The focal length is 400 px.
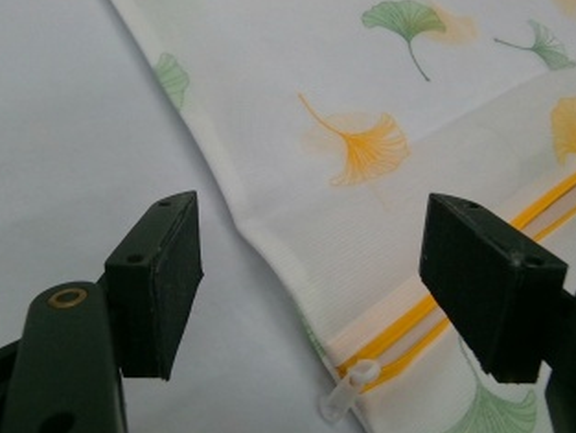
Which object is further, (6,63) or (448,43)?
(448,43)

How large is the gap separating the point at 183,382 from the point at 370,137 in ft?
0.47

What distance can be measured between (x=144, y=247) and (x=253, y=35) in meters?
0.17

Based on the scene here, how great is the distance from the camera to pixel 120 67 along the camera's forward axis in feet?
0.59

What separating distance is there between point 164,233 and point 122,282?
0.57 inches

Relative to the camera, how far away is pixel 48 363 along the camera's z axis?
0.05 m

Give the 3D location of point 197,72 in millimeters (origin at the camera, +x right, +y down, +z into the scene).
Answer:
(-44, -69, 191)

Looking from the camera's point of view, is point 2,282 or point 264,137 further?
point 264,137

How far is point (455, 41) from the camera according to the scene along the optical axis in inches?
9.93

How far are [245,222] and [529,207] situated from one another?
15.2cm

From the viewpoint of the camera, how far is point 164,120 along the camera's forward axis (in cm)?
17.6

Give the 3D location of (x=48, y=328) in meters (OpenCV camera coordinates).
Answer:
(-0.037, 0.017, 0.060)

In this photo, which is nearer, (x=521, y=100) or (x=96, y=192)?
(x=96, y=192)

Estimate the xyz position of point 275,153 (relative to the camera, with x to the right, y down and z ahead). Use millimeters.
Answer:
(-6, -29, 187)

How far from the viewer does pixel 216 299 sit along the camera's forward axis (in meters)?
0.15

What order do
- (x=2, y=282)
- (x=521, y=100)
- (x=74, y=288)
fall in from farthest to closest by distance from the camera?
(x=521, y=100) > (x=2, y=282) > (x=74, y=288)

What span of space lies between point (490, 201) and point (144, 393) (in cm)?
18.5

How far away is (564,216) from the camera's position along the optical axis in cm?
21.7

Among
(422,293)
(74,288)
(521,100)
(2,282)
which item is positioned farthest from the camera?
(521,100)

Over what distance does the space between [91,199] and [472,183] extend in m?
0.18

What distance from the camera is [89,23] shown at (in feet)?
0.59

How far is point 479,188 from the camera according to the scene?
212mm

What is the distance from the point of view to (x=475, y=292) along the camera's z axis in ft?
0.27
